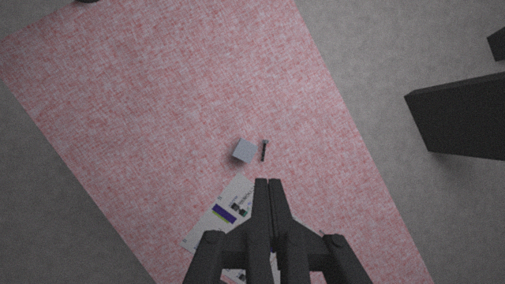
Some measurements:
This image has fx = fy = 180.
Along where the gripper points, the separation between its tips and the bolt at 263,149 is 26.5 centimeters.
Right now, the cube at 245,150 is 26.3 centimeters from the gripper tips.
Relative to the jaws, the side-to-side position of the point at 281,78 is 5.3 centimeters to the right.
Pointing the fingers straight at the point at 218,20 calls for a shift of 8.1 centimeters to the left and 11.4 centimeters up.
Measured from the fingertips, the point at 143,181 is 37.6 centimeters away.
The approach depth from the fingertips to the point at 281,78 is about 33.9 centimeters.
